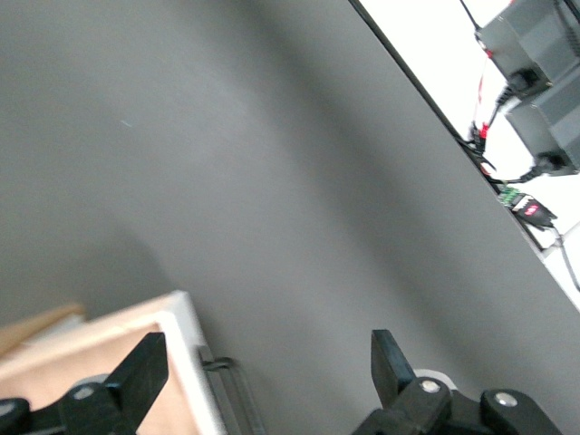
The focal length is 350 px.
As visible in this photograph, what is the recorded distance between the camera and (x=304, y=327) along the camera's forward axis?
0.514 m

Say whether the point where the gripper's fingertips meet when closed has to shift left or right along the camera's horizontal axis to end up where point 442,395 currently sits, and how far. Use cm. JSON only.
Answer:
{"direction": "right", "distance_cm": 5.4}

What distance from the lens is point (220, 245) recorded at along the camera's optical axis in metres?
0.496

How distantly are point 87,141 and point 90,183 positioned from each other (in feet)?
0.185

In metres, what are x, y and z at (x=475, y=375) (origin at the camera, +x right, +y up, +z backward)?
(0.284, -0.240, -0.542)

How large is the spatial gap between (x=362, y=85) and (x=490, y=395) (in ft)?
1.536

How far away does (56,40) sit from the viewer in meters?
0.462

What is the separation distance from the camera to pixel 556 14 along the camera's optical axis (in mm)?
467

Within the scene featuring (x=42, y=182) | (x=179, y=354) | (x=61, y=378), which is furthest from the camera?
(x=42, y=182)

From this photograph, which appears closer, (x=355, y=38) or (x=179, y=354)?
(x=179, y=354)

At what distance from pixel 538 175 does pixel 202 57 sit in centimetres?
51.5

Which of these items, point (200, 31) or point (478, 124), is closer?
point (200, 31)

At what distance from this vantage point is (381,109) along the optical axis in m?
0.503

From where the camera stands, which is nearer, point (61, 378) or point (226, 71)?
point (61, 378)

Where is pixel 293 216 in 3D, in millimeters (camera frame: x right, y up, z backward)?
(0, 8, -502)

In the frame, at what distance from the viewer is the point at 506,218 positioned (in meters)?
0.529

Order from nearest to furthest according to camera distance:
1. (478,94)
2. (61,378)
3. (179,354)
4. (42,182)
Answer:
(179,354) < (61,378) < (42,182) < (478,94)

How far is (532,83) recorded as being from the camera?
493 mm

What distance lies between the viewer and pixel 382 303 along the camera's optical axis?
1.711 feet

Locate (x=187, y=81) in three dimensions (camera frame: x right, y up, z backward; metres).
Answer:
(-0.145, 0.192, -0.479)

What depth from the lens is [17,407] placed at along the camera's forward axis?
9.8cm

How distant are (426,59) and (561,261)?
37.4cm

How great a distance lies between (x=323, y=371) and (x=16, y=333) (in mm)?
385

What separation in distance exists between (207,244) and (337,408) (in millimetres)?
313

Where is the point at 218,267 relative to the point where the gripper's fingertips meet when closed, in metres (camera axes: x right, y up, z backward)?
(-0.095, -0.004, -0.334)

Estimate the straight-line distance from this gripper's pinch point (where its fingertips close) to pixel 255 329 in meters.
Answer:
0.359

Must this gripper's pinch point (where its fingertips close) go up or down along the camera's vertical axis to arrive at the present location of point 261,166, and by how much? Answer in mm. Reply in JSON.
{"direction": "up", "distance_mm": 140}
